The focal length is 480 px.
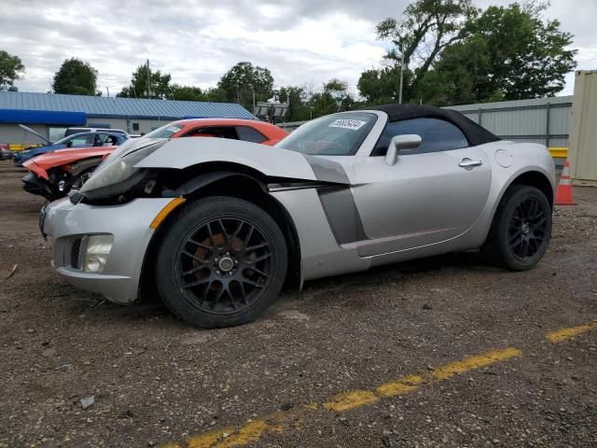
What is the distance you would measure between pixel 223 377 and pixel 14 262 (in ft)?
10.7

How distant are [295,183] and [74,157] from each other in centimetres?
640

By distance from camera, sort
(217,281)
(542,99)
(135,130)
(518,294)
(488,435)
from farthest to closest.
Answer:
(135,130) > (542,99) > (518,294) > (217,281) > (488,435)

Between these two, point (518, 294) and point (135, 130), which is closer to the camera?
point (518, 294)

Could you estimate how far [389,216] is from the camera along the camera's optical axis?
329 cm

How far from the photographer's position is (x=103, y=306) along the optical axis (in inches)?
127

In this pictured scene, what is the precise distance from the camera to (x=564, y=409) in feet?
6.60

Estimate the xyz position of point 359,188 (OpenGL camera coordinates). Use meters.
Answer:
(0.41, 0.24, -3.18)

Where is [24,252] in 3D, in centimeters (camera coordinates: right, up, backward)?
(-284, -30, -496)

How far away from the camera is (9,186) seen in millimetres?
13586

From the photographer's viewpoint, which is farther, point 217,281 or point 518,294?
point 518,294

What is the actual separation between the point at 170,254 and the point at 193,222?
0.22 meters

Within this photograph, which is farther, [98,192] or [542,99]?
[542,99]

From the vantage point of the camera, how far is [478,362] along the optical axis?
242 cm

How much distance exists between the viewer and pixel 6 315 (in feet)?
10.2

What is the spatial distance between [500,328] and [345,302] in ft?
3.25

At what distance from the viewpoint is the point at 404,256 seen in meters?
3.46

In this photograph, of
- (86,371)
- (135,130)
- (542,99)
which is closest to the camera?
(86,371)

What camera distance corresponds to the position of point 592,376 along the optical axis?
228 cm

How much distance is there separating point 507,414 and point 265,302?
4.80 ft

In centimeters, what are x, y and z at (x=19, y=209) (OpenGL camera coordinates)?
(-507, 26, -867)

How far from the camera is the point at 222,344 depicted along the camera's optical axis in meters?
2.62

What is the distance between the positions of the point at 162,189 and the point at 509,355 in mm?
2091
